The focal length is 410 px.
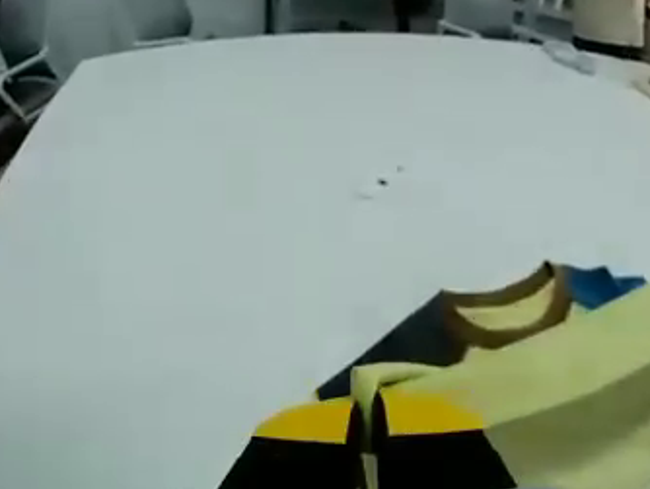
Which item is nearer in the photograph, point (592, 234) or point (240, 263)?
point (240, 263)

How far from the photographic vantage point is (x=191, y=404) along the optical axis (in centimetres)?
25.3

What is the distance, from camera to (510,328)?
0.298 metres

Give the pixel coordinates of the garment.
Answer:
(613, 367)

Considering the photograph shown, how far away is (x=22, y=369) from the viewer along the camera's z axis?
0.820 feet

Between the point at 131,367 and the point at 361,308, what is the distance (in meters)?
0.181

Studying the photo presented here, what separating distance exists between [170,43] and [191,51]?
81.4cm

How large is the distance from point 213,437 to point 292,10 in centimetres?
196.2

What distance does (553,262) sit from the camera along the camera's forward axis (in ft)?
1.173

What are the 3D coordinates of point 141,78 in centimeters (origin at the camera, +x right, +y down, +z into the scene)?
(-33.8, -28.8, 64.8)

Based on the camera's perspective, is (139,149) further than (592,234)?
Yes

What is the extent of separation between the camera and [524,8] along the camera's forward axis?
1.975 meters

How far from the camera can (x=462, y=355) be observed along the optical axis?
0.283 metres

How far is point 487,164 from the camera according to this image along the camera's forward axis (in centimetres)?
48.1

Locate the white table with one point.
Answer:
[156,250]

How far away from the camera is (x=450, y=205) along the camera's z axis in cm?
41.7

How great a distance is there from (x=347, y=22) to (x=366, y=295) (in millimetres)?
1953

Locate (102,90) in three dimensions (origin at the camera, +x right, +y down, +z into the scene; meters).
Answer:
(-0.401, -0.260, 0.617)

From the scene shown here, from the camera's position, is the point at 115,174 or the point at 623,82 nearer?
the point at 115,174
